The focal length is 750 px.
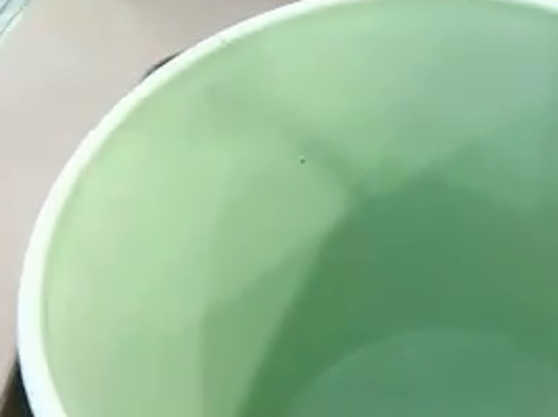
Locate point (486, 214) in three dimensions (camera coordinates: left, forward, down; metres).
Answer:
(-0.038, 0.135, 0.001)

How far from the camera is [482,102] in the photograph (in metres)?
0.12

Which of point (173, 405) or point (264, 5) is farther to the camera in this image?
point (264, 5)

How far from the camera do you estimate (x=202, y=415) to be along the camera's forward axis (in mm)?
127

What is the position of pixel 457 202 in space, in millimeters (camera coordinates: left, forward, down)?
(-33, 136, -1)

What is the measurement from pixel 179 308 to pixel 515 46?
6.9 cm

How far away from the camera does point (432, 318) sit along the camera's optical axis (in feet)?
0.51

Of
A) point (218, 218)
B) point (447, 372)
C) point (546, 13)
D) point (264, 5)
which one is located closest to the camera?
point (546, 13)

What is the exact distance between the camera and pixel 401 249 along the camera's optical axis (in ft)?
0.48

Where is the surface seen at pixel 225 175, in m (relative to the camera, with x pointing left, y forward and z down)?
(0.009, 0.125, -0.005)

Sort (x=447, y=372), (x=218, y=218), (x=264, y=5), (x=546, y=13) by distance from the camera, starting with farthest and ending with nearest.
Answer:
1. (x=264, y=5)
2. (x=447, y=372)
3. (x=218, y=218)
4. (x=546, y=13)

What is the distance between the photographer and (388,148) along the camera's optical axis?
0.434 feet

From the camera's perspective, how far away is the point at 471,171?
5.16 inches

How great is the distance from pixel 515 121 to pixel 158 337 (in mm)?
68

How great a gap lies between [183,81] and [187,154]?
12 millimetres

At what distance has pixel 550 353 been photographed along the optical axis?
14.5 cm

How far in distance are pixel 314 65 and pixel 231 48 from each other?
15mm

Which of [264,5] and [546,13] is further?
[264,5]

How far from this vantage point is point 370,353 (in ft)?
0.52

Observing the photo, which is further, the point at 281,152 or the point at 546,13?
the point at 281,152

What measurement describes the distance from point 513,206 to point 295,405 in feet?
0.20

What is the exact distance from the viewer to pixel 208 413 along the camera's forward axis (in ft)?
0.43
